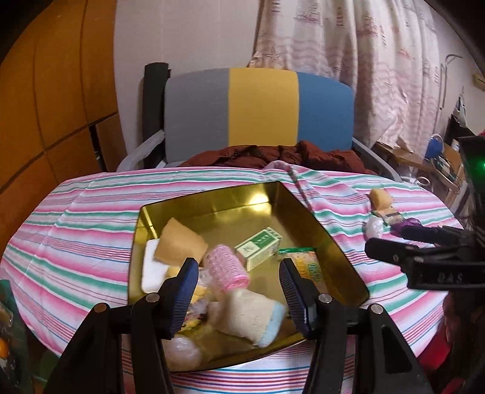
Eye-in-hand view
Prompt: Advising a photographer using on-camera flash on two matching objects: which risks being overexposed, the blue cuff or the white sponge at pixel 153,269?
Response: the blue cuff

Prompt: To start with the leftmost of the two items in the image, which should the arm pick up, the blue cuff or the tan sponge at pixel 178,245?
Response: the tan sponge

Prompt: Suppose a cable pulls the blue cuff and the tan sponge at pixel 178,245 toward the lens at the same speed. Does the tan sponge at pixel 178,245 arrive first?
Response: no

Prompt: Which half of the frame is the worse place to drop a tool that must not touch the white sponge at pixel 153,269, left or right?
Response: left

Prompt: If one person said the white sponge at pixel 153,269 is left of the blue cuff and another said the blue cuff is left of the white sponge at pixel 153,269, which claim would be wrong, the first claim or the second claim?
Response: the second claim

